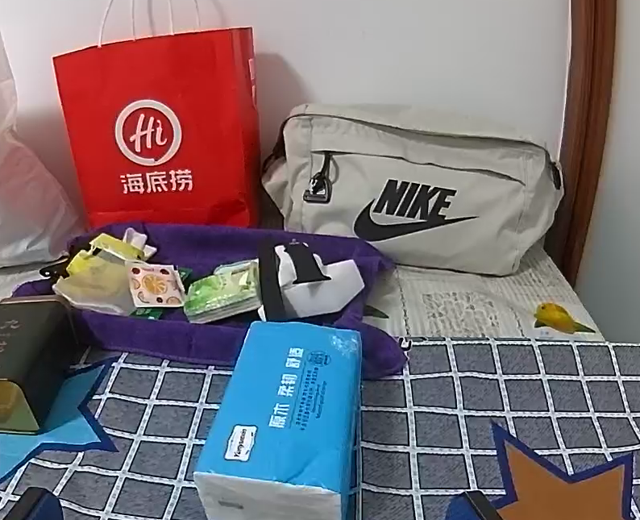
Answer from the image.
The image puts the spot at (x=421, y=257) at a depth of 58.6 cm.
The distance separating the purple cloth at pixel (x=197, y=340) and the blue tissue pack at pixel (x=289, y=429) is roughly 16.1 cm.
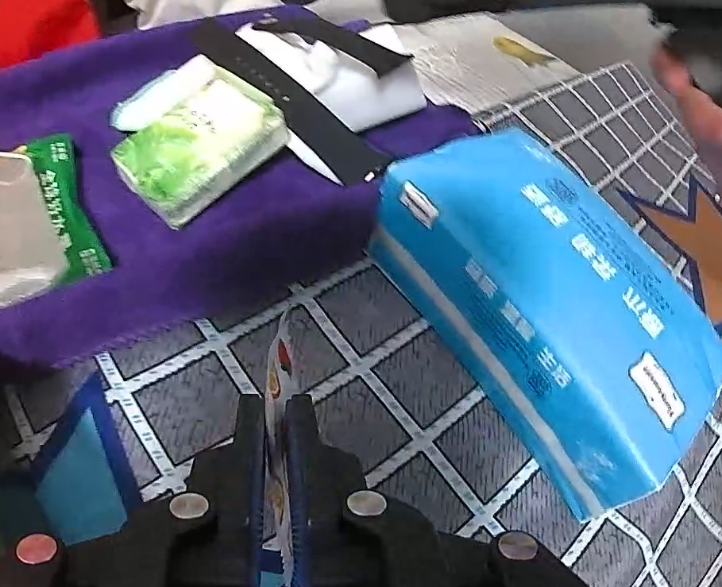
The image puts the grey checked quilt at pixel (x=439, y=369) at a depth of 20.5 cm.
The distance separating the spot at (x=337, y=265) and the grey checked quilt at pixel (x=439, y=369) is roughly 6.6 cm.
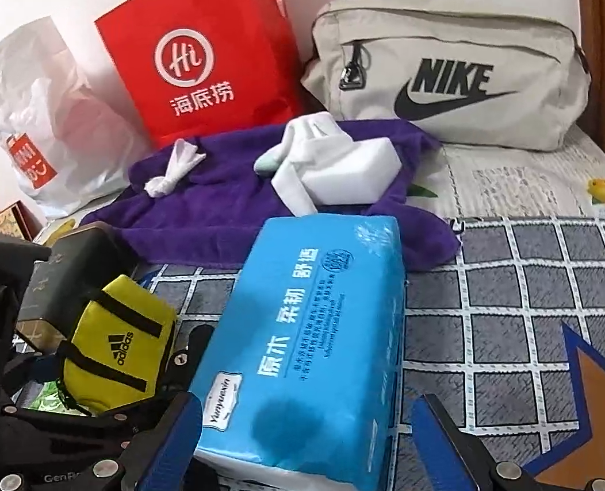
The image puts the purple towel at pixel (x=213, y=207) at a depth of 37.1 cm.
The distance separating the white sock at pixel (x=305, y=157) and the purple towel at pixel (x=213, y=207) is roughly 13.7 cm.
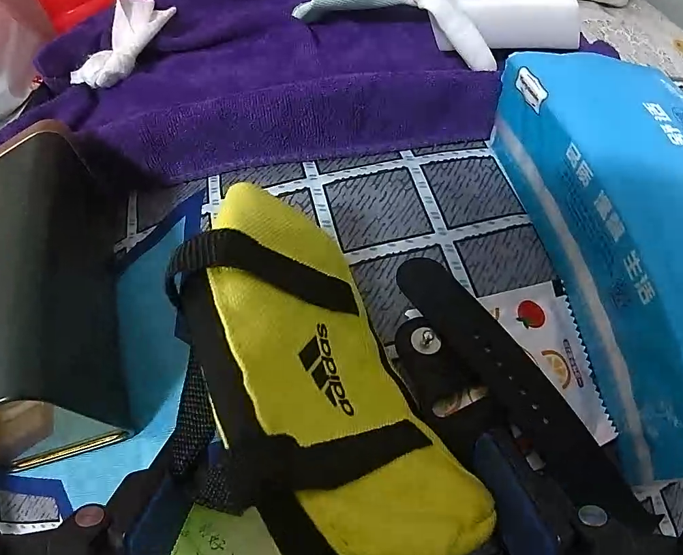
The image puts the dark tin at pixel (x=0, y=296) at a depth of 9.1 cm.
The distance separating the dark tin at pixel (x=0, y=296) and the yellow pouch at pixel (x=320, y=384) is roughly 9.6 cm.
